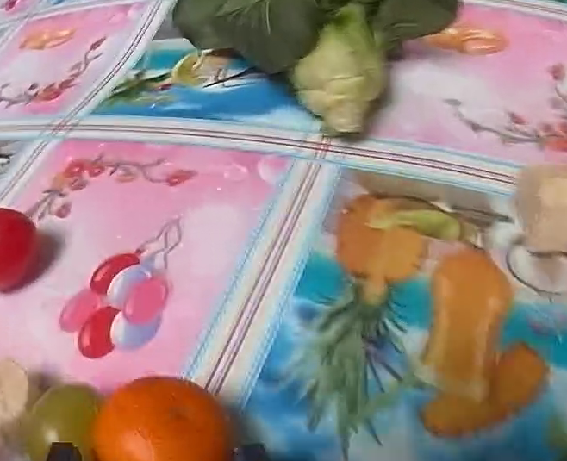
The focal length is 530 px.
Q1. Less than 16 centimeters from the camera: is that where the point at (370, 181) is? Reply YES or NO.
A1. NO

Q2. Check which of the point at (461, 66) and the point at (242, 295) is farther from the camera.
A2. point at (461, 66)

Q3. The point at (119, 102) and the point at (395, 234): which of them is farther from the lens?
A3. point at (119, 102)

